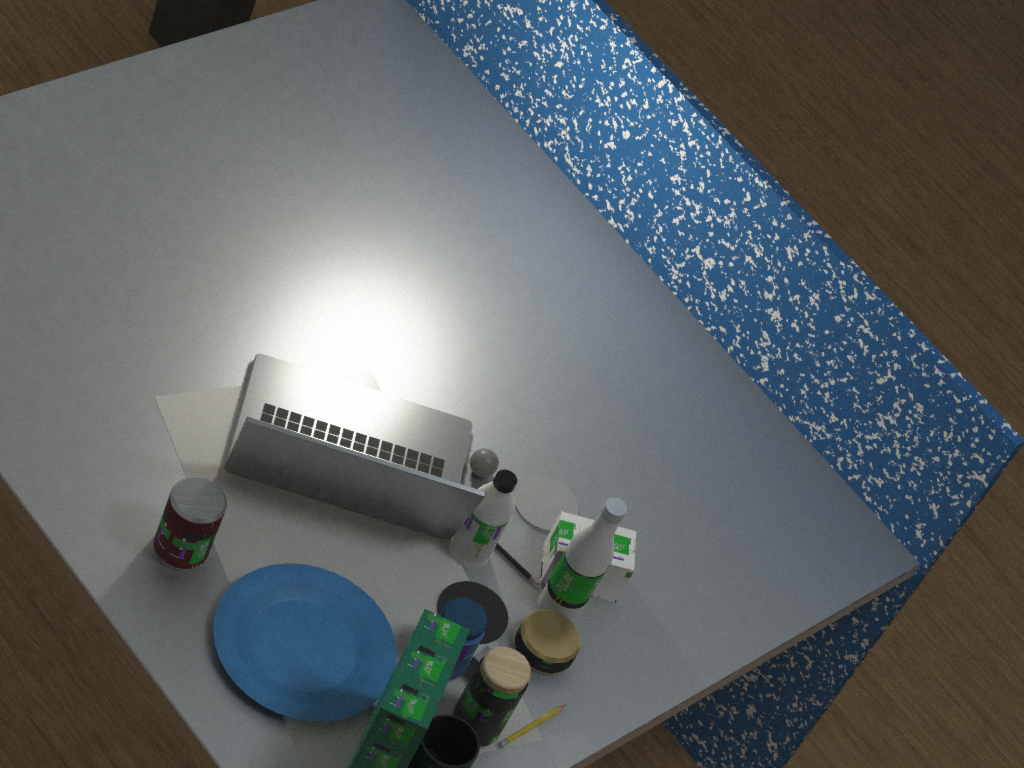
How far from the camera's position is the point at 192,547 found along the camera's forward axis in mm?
3271

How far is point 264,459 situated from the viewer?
335.8 centimetres

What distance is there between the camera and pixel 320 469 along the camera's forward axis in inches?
131.59

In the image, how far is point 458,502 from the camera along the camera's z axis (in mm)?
3333

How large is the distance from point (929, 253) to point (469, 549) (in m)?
2.179

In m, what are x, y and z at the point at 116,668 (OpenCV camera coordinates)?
(-0.628, 0.452, 4.044)

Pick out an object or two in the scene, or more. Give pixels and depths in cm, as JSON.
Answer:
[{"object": "box", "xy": [411, 694], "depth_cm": 302.2}, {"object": "can", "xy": [548, 641], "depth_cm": 338.0}]

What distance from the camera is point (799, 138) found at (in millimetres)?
5448

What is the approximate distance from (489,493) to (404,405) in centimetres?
28.2

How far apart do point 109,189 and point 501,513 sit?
800 mm

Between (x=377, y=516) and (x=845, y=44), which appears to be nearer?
(x=377, y=516)

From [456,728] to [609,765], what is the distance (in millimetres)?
1064

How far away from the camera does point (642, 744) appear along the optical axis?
14.034ft

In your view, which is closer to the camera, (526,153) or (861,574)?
(861,574)

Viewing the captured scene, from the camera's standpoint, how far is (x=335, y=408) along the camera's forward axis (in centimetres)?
355.5

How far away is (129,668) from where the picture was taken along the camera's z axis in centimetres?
405.2

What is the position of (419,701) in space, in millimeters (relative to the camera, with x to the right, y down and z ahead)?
(-110, 377, 3019)

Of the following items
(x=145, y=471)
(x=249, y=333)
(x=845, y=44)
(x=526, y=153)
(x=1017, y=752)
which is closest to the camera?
(x=145, y=471)
